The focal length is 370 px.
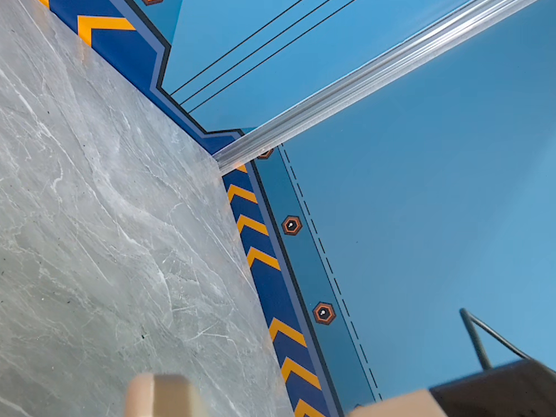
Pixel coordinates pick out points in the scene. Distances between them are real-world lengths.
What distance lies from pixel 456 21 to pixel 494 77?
12.6 centimetres

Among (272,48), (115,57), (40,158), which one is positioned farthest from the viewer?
(272,48)

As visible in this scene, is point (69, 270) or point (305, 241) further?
point (305, 241)

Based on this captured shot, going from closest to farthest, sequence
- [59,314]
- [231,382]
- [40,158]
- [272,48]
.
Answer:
[59,314] → [40,158] → [231,382] → [272,48]

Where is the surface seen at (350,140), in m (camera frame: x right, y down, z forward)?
(0.145, -0.136, 0.913)

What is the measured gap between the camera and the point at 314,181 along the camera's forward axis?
91.3 centimetres

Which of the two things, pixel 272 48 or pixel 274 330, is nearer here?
pixel 272 48

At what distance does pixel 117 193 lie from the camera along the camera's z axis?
43.2 cm

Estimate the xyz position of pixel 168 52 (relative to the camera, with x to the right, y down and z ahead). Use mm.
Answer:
(-192, -252, 646)

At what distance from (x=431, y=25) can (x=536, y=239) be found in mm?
428

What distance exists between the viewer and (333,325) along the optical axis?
0.82 m

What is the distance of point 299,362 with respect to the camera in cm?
81.7

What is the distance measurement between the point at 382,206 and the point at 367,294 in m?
0.17

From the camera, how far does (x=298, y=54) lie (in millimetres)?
795

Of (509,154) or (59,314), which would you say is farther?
(509,154)

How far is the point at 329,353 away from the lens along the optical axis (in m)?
0.81

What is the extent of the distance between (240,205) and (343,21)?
0.41 meters

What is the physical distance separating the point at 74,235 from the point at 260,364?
1.432 feet

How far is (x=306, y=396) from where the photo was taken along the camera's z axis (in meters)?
0.80

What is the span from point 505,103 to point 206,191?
0.57 meters

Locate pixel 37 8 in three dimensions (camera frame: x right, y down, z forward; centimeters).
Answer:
(-29.7, -23.5, 42.8)

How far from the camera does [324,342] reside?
81.6 cm

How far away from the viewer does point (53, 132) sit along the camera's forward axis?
360mm
